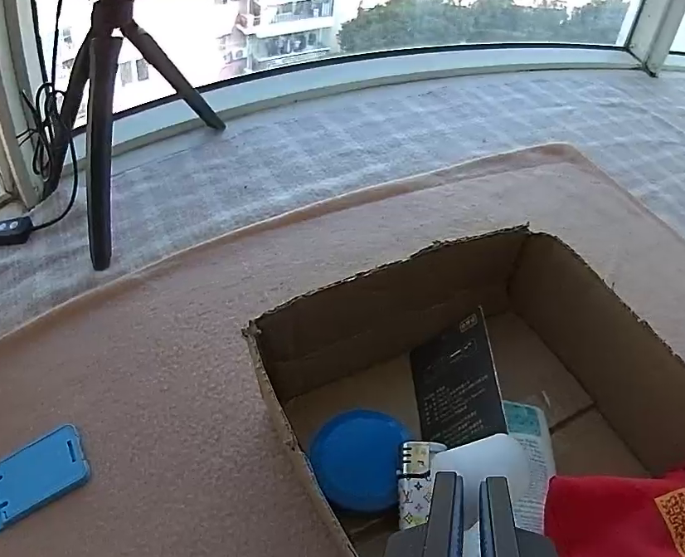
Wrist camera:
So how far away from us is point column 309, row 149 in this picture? 0.445 m
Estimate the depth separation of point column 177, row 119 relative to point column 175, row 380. 0.193 m
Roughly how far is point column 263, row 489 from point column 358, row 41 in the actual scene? 0.488 m
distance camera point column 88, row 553 0.200 m
